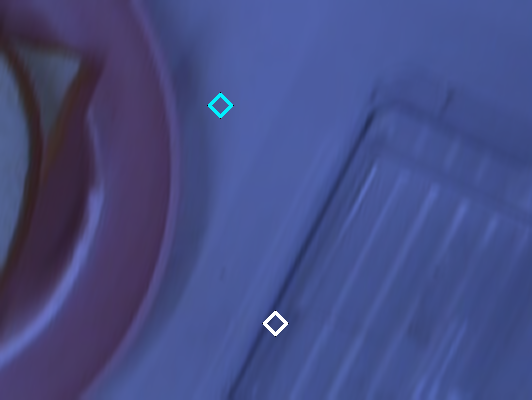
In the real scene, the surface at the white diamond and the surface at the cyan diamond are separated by 7.4 cm, point to point.
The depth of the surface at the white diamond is 33.0 cm.
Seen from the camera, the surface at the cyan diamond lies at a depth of 32.7 cm.
